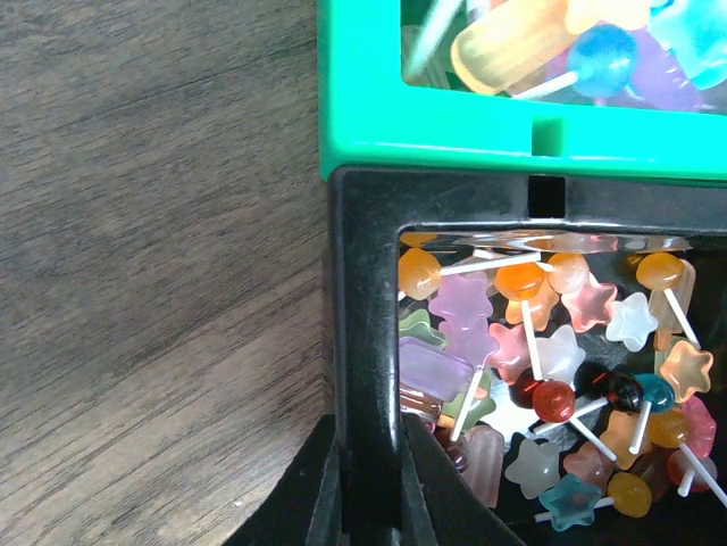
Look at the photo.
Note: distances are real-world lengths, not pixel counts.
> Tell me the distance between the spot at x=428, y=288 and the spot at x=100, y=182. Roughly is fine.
The direct distance between the spot at x=428, y=288 and the spot at x=100, y=182 works out to 4 inches.
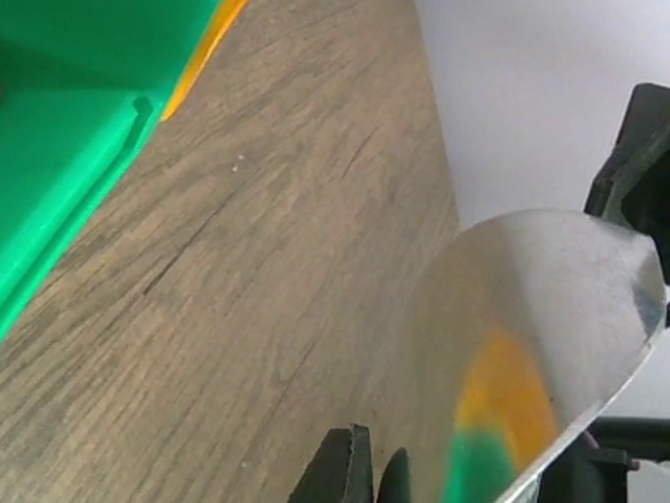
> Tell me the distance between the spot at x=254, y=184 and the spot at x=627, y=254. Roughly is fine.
The direct distance between the spot at x=254, y=184 and the spot at x=627, y=254 works out to 10 inches.
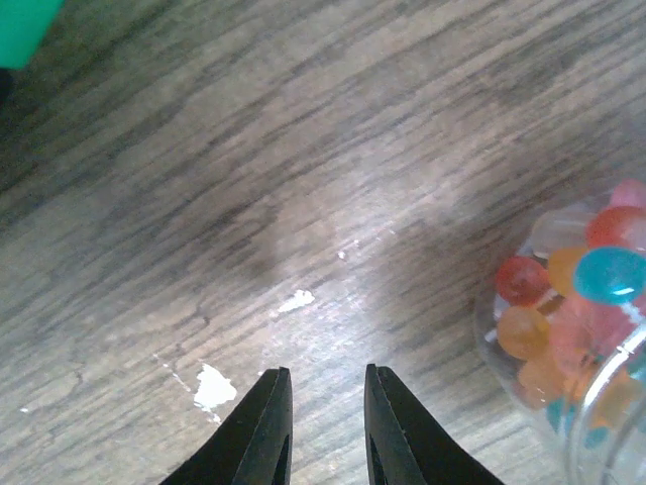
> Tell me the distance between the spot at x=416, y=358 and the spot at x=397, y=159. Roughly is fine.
The direct distance between the spot at x=416, y=358 and the spot at x=397, y=159 works out to 3 inches.
